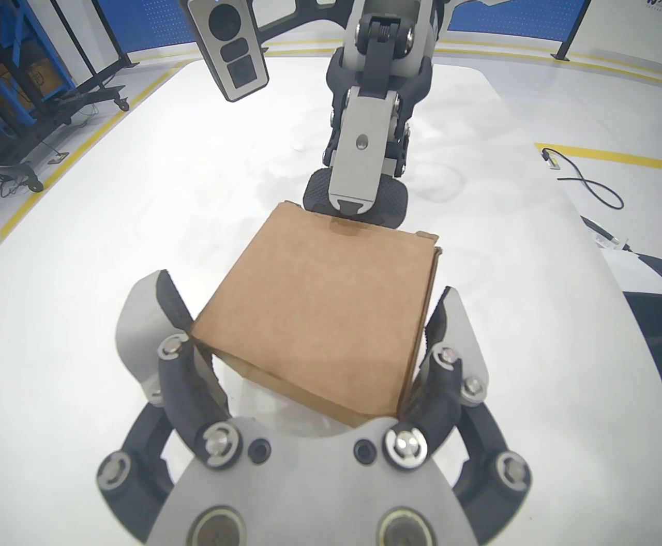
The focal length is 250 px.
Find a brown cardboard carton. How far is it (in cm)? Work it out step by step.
Position in the image: (318, 313)
Edges: (216, 290), (420, 337)
Size in pixels = √((420 - 216)² + (337 - 290)²) = 209 px
Real size ≈ 8.6 cm
Distance from the camera = focal length × real size / size in pixels = 250 × 8.6 / 209 = 10.3 cm
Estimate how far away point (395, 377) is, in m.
0.088
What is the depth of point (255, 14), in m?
0.155
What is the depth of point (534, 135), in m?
1.344
